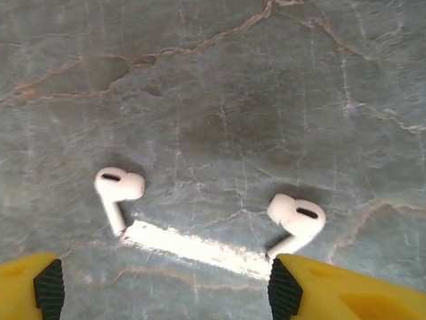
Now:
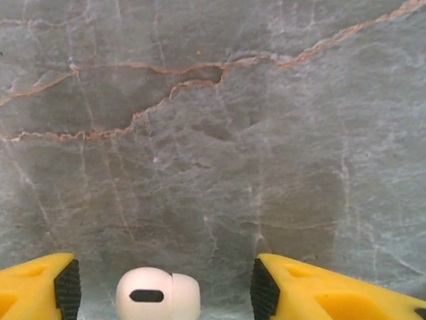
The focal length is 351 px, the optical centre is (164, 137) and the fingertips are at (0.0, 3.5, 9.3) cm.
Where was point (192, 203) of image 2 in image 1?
[142, 133]
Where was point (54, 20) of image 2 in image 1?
[71, 33]
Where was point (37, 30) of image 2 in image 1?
[63, 38]
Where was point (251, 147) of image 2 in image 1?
[172, 100]
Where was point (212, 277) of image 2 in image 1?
[153, 178]
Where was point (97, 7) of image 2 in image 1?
[93, 26]
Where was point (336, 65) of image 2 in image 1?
[214, 54]
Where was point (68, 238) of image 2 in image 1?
[76, 154]
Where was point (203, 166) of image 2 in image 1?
[146, 111]
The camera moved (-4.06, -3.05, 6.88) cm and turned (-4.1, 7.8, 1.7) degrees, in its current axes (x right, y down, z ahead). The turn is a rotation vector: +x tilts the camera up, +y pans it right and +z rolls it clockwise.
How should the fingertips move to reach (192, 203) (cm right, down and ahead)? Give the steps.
Match in image 1: (142, 133)
Lens distortion: small
Corrected for the turn = (142, 133) rotated by (4.1, -7.8, -1.7) degrees = (93, 109)
Disparity in x = 93 - 192 = -99 px
Pixels from centre = 93 - 164 = -71 px
Depth = (focal length · move right - pixels from centre · move ahead) / disparity = (351 · (-4.06) - (-71) · 6.88) / (-99) = (-1425.06 - (-488.48)) / (-99) = -936.58 / (-99) = 9.5 cm
Right of the camera = (x - centre x) · depth / focal length = (192 - 164) · 9.5 / 351 = 0.8 cm
Down from the camera = (y - centre y) · depth / focal length = (203 - 137) · 9.5 / 351 = 1.8 cm
From the fingertips = (right, down, depth) - fingertips = (0.8, 1.8, 9.5) - (0.0, 3.5, 9.3) = (0.8, -1.7, 0.2) cm
If I closed now, would that point be between the fingertips? maybe
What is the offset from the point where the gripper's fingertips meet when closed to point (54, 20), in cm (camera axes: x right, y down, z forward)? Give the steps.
Match in image 1: (71, 33)
Lens distortion: small
Corrected for the turn = (71, 33) rotated by (4.1, -7.8, -1.7) degrees = (11, 3)
Disparity in x = 11 - 54 = -43 px
Pixels from centre = 11 - 164 = -153 px
Depth = (focal length · move right - pixels from centre · move ahead) / disparity = (351 · (-4.06) - (-153) · 6.88) / (-43) = (-1425.06 - (-1052.64)) / (-43) = -372.42 / (-43) = 8.7 cm
Right of the camera = (x - centre x) · depth / focal length = (54 - 164) · 8.7 / 351 = -2.7 cm
Down from the camera = (y - centre y) · depth / focal length = (20 - 137) · 8.7 / 351 = -2.9 cm
From the fingertips = (right, down, depth) - fingertips = (-2.7, -2.9, 8.7) - (0.0, 3.5, 9.3) = (-2.7, -6.4, -0.6) cm
If I closed now, would that point be between the fingertips? no
